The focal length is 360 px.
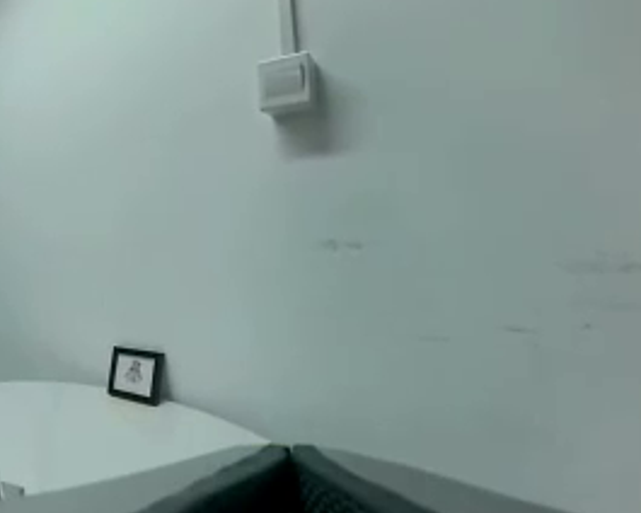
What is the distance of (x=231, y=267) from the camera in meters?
0.658

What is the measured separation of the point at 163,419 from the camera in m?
0.650

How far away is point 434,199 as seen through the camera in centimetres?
54.3

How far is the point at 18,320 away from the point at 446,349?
121.3 cm

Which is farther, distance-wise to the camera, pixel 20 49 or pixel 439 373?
pixel 20 49

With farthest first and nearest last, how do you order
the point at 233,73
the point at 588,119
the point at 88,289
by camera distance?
the point at 88,289, the point at 233,73, the point at 588,119

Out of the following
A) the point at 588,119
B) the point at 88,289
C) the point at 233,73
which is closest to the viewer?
the point at 588,119

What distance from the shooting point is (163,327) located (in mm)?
723

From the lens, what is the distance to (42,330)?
88.2 centimetres

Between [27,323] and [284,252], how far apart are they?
90.0cm

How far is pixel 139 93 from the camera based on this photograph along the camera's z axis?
703 mm

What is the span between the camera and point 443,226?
54.1cm

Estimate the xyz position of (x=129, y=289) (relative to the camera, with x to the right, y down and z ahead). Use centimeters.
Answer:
(-42.5, 7.2, 74.7)

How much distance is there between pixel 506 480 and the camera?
0.522 metres

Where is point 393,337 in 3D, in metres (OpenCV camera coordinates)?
(0.117, 0.130, 0.574)

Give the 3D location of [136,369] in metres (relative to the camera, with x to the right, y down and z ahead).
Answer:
(-0.410, 0.253, 0.737)

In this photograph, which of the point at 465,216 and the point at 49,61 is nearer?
the point at 465,216

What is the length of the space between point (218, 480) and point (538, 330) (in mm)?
553

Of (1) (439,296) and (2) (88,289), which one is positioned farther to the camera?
(2) (88,289)

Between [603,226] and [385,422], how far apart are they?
45.9 cm

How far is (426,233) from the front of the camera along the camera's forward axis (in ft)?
1.803

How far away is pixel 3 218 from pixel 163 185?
726 mm

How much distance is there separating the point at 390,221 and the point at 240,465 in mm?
504
